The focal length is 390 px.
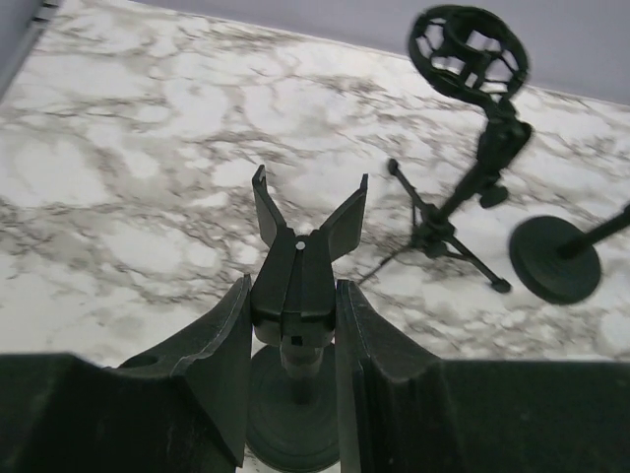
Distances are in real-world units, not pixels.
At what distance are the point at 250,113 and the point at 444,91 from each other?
26.3 cm

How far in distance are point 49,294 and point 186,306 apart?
0.119 m

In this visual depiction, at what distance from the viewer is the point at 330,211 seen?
0.426 metres

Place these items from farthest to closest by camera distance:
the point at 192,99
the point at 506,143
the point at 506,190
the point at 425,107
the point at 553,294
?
the point at 425,107 > the point at 192,99 > the point at 553,294 > the point at 506,190 > the point at 506,143

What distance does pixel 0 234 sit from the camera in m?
0.355

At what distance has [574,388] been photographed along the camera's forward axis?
32mm

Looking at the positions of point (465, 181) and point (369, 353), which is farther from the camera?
point (465, 181)

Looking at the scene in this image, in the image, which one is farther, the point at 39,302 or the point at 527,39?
the point at 527,39

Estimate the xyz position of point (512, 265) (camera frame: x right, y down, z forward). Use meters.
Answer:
(0.222, 0.028, 0.437)

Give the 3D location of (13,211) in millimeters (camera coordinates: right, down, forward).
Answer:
(-292, -29, 366)

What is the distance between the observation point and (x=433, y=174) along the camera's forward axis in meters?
0.475

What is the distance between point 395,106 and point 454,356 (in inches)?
12.78

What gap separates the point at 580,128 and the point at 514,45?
0.371 m

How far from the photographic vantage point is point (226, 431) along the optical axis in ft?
0.307

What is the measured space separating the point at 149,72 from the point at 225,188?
19.2 centimetres

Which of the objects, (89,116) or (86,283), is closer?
(86,283)

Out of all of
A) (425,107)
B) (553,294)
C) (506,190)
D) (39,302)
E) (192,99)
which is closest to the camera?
(506,190)

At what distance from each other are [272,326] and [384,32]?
1.744 feet

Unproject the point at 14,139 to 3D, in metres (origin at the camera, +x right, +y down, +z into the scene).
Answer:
(-0.317, -0.106, 0.399)

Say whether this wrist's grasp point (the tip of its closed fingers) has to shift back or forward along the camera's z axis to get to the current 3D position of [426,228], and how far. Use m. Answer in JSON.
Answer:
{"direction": "forward", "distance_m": 0.210}

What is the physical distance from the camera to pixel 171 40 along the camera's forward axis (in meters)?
0.498

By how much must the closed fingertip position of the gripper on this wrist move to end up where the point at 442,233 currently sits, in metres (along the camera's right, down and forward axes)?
(0.123, -0.026, 0.212)

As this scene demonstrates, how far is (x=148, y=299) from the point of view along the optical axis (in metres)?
0.353

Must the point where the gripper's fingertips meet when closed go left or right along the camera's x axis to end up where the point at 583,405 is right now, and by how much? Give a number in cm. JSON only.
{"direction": "right", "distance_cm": 2.8}

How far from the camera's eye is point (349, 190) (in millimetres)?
443

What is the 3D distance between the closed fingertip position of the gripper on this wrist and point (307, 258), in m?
0.019

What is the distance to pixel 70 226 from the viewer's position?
0.369 m
